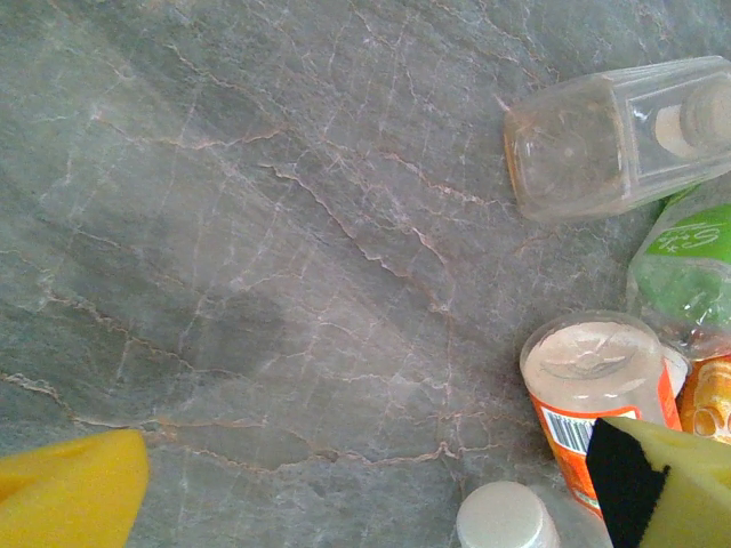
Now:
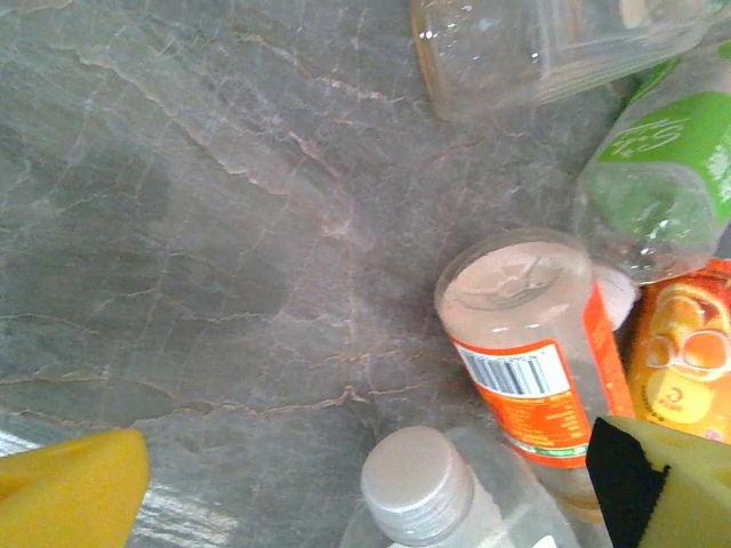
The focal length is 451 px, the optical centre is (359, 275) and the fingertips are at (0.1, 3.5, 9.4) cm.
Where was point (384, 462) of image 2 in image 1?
[479, 512]
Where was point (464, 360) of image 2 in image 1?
[547, 422]
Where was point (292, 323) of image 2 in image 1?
[404, 384]
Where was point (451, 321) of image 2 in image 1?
[539, 387]
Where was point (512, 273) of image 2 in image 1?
[587, 348]
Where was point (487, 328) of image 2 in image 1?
[572, 394]
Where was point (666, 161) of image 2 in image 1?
[708, 257]
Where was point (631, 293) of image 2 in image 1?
[684, 369]
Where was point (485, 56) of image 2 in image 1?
[568, 175]
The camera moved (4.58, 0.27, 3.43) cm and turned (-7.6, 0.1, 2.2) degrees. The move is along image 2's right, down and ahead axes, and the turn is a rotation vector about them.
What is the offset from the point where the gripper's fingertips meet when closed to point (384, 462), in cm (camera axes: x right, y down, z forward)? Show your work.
Same point in image 1: (479, 512)
Lens distortion: small
Corrected for the turn = (479, 512) rotated by (7.6, -0.1, -2.2) degrees = (479, 436)
Disparity in x = 479 - 384 = 95 px
Pixels from centre = 479 - 359 = 120 px
Depth = (focal length * move right - pixels from centre * move ahead) / disparity = (451 * 4.58 - 120 * 3.43) / 95 = (2065.58 - 411.6) / 95 = 1653.98 / 95 = 17.4 cm
Right of the camera = (x - centre x) * depth / focal length = (384 - 359) * 17.4 / 451 = 1.0 cm
Down from the camera = (y - centre y) * depth / focal length = (462 - 275) * 17.4 / 451 = 7.2 cm
From the fingertips = (right, down, depth) - fingertips = (1.0, 7.2, 17.4) - (0.1, 3.5, 9.4) = (0.9, 3.7, 8.0) cm
Would the fingertips close on that exact spot? no
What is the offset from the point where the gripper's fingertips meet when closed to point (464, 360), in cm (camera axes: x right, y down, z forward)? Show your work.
Same point in image 1: (547, 422)
Lens distortion: small
Corrected for the turn = (547, 422) rotated by (7.6, -0.1, -2.2) degrees = (544, 351)
Disparity in x = 544 - 464 = 80 px
Pixels from centre = 544 - 359 = 185 px
Depth = (focal length * move right - pixels from centre * move ahead) / disparity = (451 * 4.58 - 185 * 3.43) / 80 = (2065.58 - 634.55) / 80 = 1431.03 / 80 = 17.9 cm
Right of the camera = (x - centre x) * depth / focal length = (464 - 359) * 17.9 / 451 = 4.2 cm
Down from the camera = (y - centre y) * depth / focal length = (360 - 275) * 17.9 / 451 = 3.4 cm
From the fingertips = (right, down, depth) - fingertips = (4.2, 3.4, 17.9) - (0.1, 3.5, 9.4) = (4.1, -0.1, 8.5) cm
Would the fingertips close on that exact spot? no
